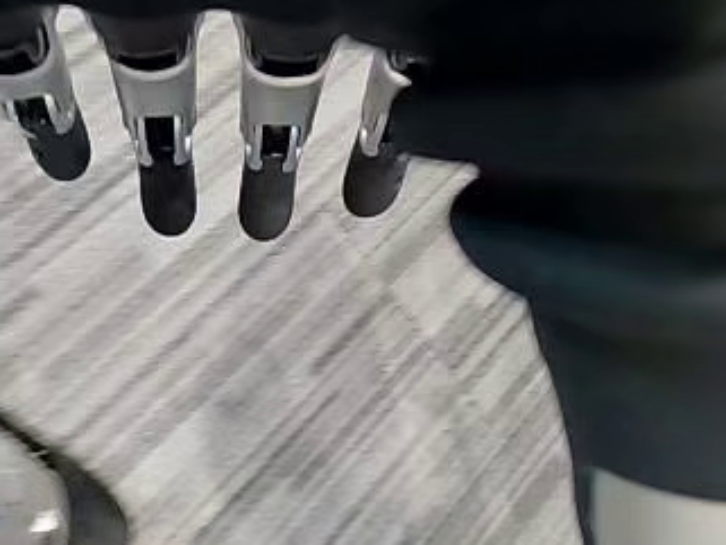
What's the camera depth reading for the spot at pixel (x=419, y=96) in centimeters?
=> I'd say 7.2cm.
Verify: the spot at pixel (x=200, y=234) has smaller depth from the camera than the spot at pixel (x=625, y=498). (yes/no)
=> no
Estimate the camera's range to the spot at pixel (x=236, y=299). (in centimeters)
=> Its depth is about 64.4cm.
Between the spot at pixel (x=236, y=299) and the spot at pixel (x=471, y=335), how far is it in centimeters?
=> My estimate is 26.4cm.
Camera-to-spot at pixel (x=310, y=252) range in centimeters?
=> The spot at pixel (x=310, y=252) sits about 69.1cm away.
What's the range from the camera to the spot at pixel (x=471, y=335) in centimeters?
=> That's 76.9cm.
